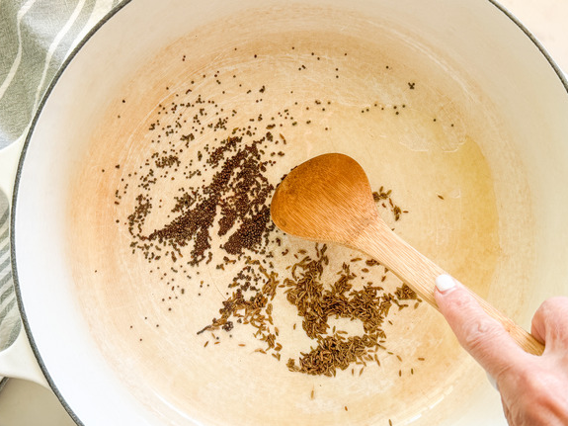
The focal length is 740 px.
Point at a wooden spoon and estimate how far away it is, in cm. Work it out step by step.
Pixel: (362, 228)
Opposite edges: (286, 175), (541, 351)
Size in pixels = sqrt((541 - 286)^2 + (351 - 175)^2) = 310 px
Physical size ≈ 16.4 cm
Distance = focal length * physical size / size in pixels = 740 * 16.4 / 310 = 39.1 cm
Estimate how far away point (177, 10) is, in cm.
39.6
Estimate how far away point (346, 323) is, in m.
0.412
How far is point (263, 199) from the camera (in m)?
0.411
